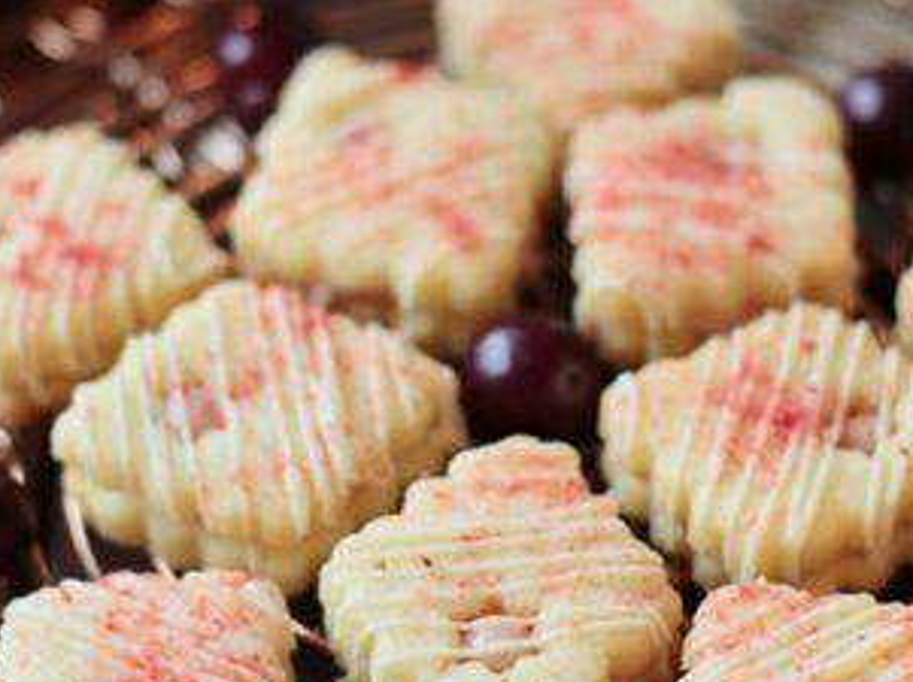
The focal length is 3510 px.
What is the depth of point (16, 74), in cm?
49.7
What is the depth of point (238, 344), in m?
0.407
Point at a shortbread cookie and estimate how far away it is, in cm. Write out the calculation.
Pixel: (256, 434)
Edge pixels: (62, 462), (456, 401)
Size in pixels = √((456 − 62)² + (462 − 401)²) = 399 px
True size ≈ 4.5 cm
Depth = focal length × true size ÷ size in pixels = 3510 × 4.5 ÷ 399 = 39.6 cm
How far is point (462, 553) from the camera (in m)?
0.381
